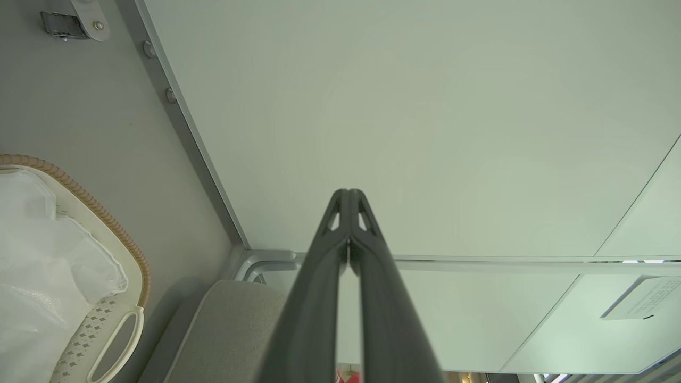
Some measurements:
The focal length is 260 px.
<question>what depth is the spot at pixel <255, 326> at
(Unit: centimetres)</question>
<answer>approximately 55.9 cm</answer>
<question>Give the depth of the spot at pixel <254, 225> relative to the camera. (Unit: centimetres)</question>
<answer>approximately 80.8 cm</answer>
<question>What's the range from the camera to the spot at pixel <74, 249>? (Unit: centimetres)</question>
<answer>approximately 35.2 cm</answer>
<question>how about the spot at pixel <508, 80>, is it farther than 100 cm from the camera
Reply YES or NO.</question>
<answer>NO</answer>
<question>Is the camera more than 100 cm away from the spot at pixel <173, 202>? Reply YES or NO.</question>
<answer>NO</answer>
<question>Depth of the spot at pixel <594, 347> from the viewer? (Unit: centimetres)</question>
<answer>approximately 99.9 cm</answer>
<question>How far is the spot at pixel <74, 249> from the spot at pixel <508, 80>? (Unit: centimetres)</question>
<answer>approximately 77.1 cm</answer>
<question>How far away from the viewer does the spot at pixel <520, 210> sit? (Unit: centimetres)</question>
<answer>approximately 67.2 cm</answer>
